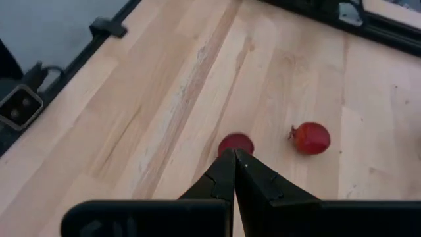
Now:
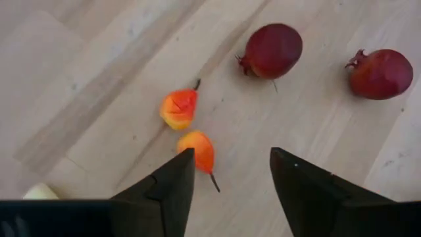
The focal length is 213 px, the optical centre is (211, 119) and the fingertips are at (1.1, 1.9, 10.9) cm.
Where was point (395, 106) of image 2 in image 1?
[333, 152]
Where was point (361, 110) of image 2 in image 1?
[311, 163]
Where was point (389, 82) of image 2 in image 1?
[316, 143]
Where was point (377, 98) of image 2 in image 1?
[316, 153]
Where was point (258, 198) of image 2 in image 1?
out of view
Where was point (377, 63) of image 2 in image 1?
[304, 133]
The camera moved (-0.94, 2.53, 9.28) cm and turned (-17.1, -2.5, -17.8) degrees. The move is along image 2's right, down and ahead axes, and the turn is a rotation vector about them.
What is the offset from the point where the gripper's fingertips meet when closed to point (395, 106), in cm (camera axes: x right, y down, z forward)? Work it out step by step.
Match in image 1: (333, 152)
Lens distortion: small
Corrected for the turn = (333, 152) rotated by (17.1, 2.5, 17.8) degrees = (336, 126)
Disparity in x = 336 - 395 = -59 px
Pixels from centre = 336 - 211 = 125 px
Depth = (focal length × move right - pixels from centre × move ahead) / disparity = (213 × (-0.94) - 125 × 9.28) / (-59) = (-200.22 - 1160) / (-59) = -1360.22 / (-59) = 23.1 cm
Right of the camera ≈ 20.2 cm
Down from the camera ≈ -1.4 cm
Offset = (right, down, depth) - fingertips = (20.2, -1.4, 23.1) - (1.1, 1.9, 10.9) = (19.1, -3.3, 12.2) cm
Is that point where the fingertips would close? no
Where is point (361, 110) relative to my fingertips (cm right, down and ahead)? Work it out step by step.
Match in image 1: (311, 163)
Lens distortion: small
Corrected for the turn = (311, 163) rotated by (17.1, 2.5, 17.8) degrees = (310, 129)
Disparity in x = 310 - 361 = -51 px
Pixels from centre = 310 - 211 = 99 px
Depth = (focal length × move right - pixels from centre × move ahead) / disparity = (213 × (-0.94) - 99 × 9.28) / (-51) = (-200.22 - 918.72) / (-51) = -1118.94 / (-51) = 21.9 cm
Right of the camera ≈ 15.6 cm
Down from the camera ≈ -0.9 cm
Offset = (right, down, depth) - fingertips = (15.6, -0.9, 21.9) - (1.1, 1.9, 10.9) = (14.5, -2.8, 11.0) cm
Is that point where the fingertips would close? no
